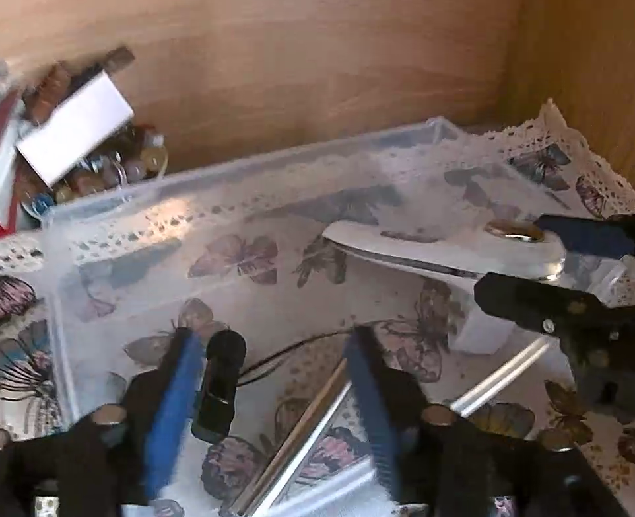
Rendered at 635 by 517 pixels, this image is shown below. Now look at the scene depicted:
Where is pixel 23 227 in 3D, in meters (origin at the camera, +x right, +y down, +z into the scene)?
(-0.177, -0.017, 0.198)

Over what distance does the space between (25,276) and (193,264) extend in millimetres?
106

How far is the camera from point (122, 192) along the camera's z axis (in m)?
0.17

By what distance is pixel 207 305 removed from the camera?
0.22m

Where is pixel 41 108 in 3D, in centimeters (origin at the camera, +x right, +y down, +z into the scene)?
(-15.3, -8.3, 17.7)

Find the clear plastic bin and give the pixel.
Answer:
(90, 232)

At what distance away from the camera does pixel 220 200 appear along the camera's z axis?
10.82 inches

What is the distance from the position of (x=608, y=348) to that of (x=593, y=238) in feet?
0.28

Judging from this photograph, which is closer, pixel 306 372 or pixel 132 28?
pixel 306 372

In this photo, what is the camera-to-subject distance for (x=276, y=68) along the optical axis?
12.13 inches

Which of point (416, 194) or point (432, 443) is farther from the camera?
point (416, 194)

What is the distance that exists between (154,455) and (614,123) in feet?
1.47

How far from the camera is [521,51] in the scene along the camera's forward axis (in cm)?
38.6

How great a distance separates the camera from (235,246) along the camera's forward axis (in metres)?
0.26

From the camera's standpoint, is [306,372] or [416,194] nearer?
[306,372]

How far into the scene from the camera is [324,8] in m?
0.29

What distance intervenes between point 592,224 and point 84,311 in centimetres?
27.7

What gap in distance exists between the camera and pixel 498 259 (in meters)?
0.16
